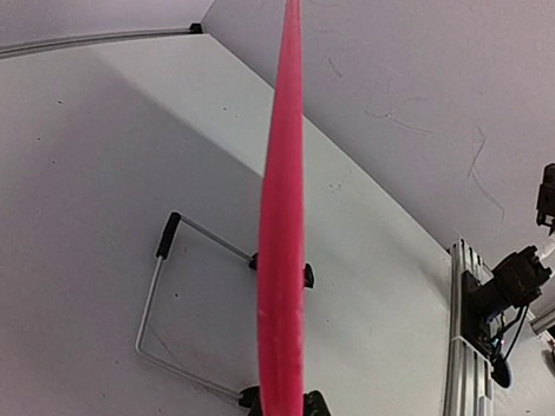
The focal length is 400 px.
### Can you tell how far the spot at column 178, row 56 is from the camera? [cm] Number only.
65.1

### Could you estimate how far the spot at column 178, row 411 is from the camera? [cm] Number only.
27.4

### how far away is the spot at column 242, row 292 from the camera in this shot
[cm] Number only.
39.6

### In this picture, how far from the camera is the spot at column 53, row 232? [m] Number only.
0.309

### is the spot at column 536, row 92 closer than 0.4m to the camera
No.

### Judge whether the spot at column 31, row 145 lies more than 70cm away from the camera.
No.

